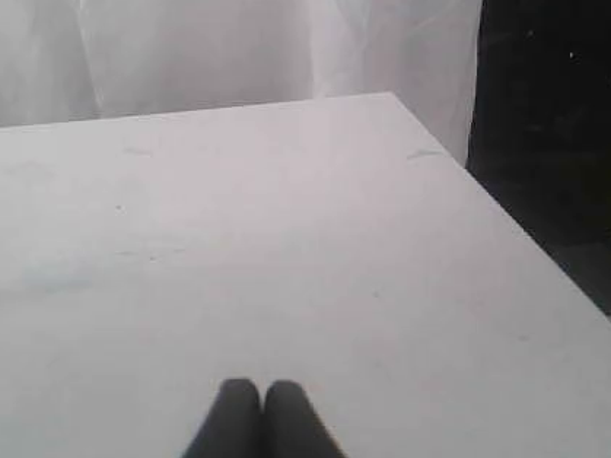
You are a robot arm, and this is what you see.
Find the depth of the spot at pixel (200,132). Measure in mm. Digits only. 648
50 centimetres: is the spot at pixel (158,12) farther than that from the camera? Yes.
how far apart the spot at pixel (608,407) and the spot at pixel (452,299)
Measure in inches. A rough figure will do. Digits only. 4
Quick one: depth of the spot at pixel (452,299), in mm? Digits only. 437
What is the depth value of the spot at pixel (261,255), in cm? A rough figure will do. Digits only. 47
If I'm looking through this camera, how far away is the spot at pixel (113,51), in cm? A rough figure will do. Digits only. 75
